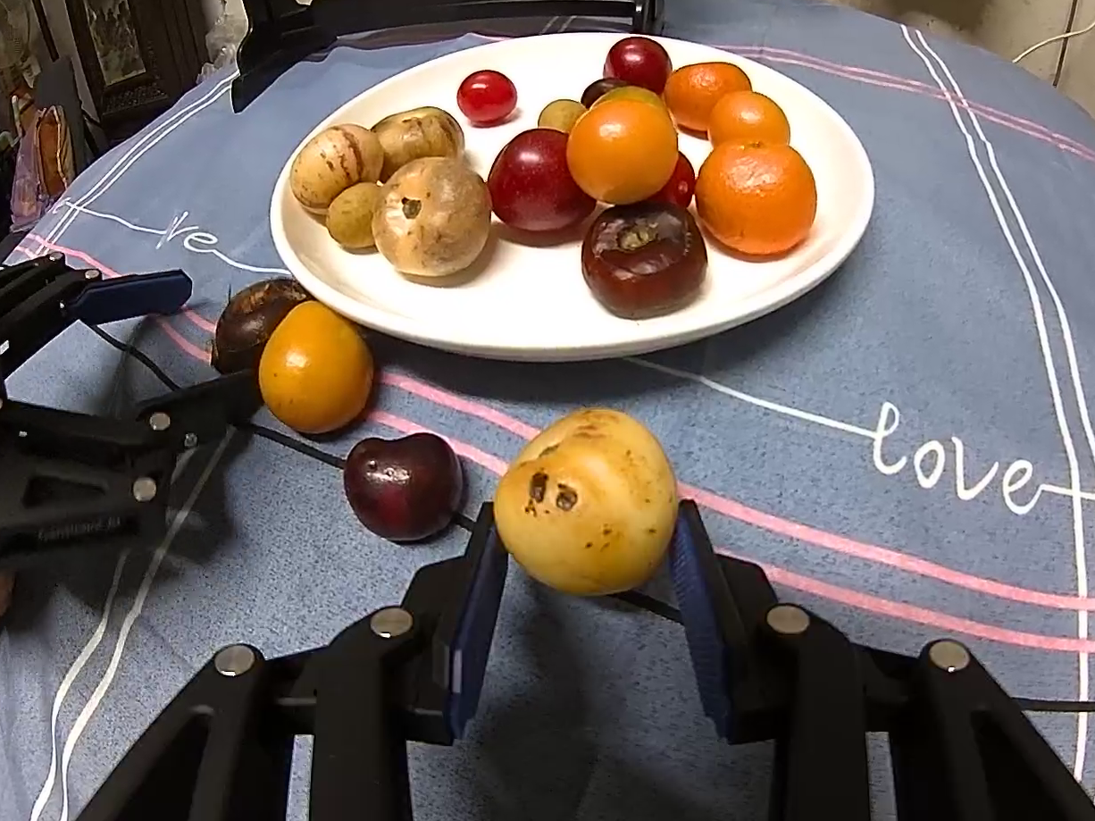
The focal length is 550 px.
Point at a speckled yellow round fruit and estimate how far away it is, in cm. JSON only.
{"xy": [589, 499], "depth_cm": 9.8}
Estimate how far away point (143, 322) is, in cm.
19.3
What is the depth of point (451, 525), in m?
0.145
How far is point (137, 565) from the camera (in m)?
0.133
